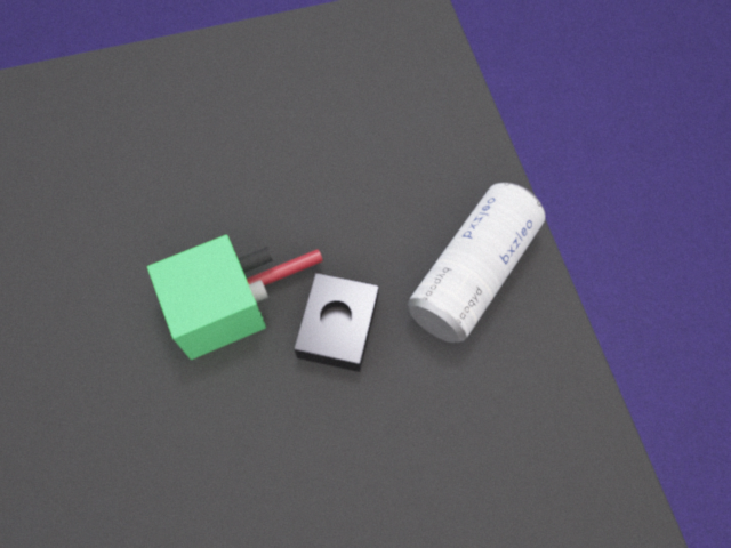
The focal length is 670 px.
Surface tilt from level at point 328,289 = 0°
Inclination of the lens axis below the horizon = 66°
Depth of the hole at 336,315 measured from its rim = 0.6 inches
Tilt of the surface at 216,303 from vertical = 90°
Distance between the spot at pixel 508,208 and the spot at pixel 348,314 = 6.1 inches
